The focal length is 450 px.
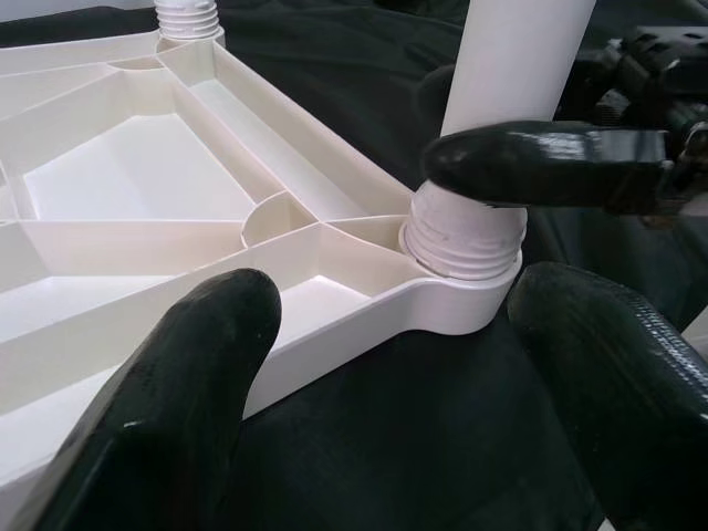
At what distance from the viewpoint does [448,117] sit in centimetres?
16.6

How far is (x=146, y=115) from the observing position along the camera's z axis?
31.5 centimetres

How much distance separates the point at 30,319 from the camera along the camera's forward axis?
18.2 centimetres

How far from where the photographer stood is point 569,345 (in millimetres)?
77

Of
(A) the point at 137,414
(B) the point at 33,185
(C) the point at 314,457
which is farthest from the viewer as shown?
(B) the point at 33,185

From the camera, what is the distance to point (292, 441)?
0.17 metres

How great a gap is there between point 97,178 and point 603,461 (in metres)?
0.28

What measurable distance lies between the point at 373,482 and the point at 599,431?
4.45 inches

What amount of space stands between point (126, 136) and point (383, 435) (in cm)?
25.0

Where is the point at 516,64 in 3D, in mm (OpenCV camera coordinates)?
(49, -61, 138)

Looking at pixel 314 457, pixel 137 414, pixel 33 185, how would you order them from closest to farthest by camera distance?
pixel 137 414 < pixel 314 457 < pixel 33 185

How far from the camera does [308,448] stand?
6.71 inches

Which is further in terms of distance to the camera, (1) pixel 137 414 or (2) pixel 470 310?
(2) pixel 470 310

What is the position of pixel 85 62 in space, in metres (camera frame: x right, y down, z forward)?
(-0.191, -0.141, 0.315)

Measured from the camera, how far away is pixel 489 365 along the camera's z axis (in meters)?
0.20

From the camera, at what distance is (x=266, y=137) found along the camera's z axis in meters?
0.31

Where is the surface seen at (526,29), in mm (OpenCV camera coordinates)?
(50, -69, 133)

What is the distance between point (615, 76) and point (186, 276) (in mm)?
178

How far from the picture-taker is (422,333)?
213mm

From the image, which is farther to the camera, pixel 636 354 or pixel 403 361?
pixel 403 361

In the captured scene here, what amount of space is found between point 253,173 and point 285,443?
0.14 meters

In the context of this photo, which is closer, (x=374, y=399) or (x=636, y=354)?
(x=636, y=354)

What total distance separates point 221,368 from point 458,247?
129 mm
